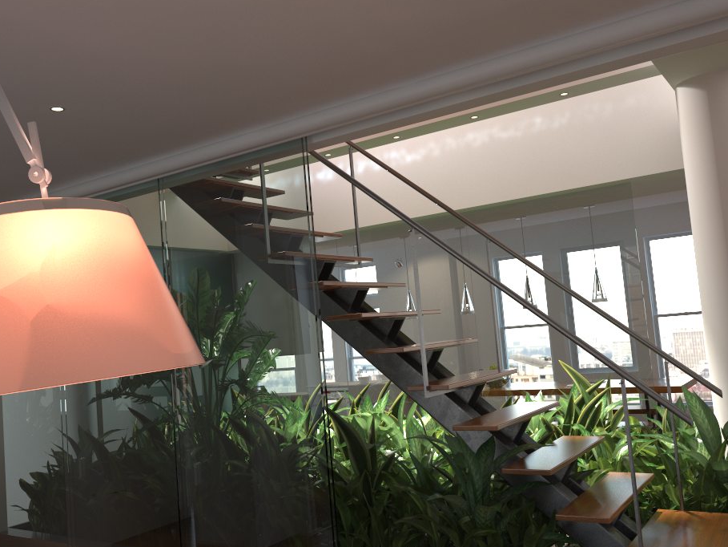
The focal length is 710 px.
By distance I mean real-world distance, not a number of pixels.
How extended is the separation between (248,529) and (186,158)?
67.7 inches

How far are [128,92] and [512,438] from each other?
2.11m

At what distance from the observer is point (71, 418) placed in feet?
12.8

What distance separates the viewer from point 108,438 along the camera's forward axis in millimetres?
3736

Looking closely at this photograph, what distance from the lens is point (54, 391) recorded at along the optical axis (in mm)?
4067

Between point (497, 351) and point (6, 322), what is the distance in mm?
3023

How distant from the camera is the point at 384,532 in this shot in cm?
312

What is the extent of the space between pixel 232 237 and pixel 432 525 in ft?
5.03

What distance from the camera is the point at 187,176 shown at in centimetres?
345

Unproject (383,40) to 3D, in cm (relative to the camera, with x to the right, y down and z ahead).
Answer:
(6, -74, 227)

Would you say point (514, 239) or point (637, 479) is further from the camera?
point (514, 239)

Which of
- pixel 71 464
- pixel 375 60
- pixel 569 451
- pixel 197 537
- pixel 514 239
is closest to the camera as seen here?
pixel 375 60

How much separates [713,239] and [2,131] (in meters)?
3.29

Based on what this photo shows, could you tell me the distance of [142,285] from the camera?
0.94m

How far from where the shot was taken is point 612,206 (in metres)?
4.75

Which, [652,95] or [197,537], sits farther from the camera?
[652,95]

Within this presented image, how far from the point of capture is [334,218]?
583 centimetres

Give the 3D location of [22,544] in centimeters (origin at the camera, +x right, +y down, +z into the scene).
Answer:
(-204, 162, 421)

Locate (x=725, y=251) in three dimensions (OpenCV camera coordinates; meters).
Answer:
(1.78, -0.11, 3.50)

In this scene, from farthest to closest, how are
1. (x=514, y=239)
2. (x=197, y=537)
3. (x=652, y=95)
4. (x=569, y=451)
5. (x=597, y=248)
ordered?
(x=514, y=239) > (x=597, y=248) > (x=652, y=95) > (x=197, y=537) > (x=569, y=451)

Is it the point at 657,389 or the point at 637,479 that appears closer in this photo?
the point at 637,479

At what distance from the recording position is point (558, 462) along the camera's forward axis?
2.82 m

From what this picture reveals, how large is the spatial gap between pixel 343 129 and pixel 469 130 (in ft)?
7.75
